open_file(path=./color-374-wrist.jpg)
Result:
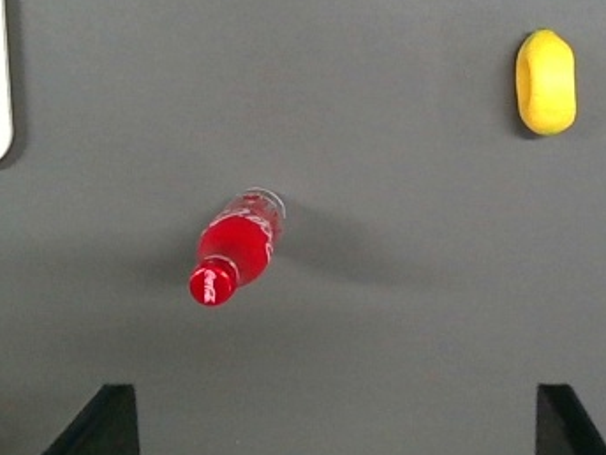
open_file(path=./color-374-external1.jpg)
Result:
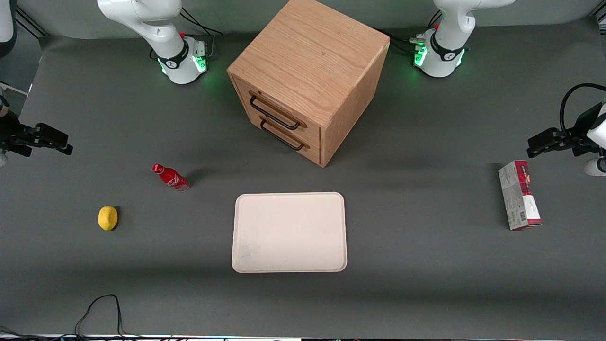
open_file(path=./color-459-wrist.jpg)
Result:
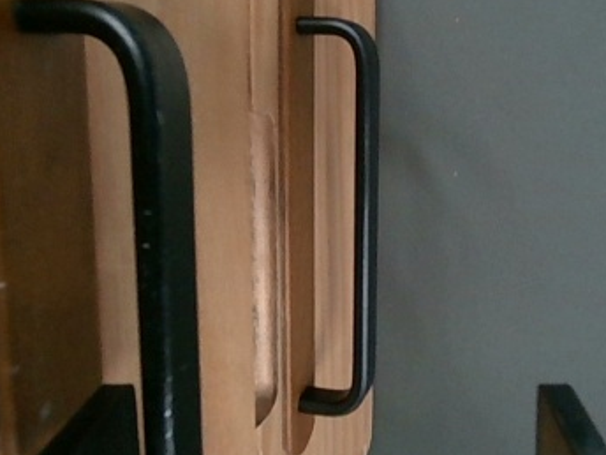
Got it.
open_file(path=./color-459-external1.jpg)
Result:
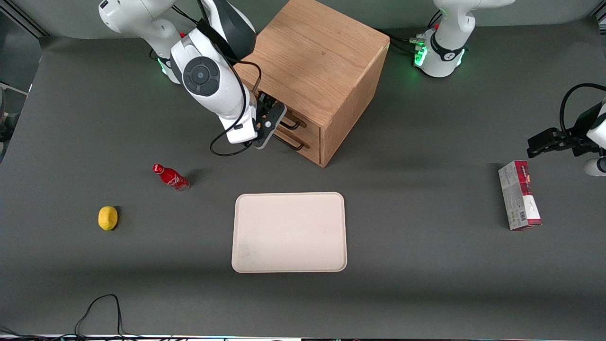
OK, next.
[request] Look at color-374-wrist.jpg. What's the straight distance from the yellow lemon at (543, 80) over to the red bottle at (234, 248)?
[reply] about 27.1 cm
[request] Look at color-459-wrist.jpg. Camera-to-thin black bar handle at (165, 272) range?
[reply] about 13.4 cm
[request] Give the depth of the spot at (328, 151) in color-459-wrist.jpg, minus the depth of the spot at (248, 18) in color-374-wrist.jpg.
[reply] -26.1 cm
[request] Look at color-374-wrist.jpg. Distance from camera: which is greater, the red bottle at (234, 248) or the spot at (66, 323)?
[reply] the spot at (66, 323)
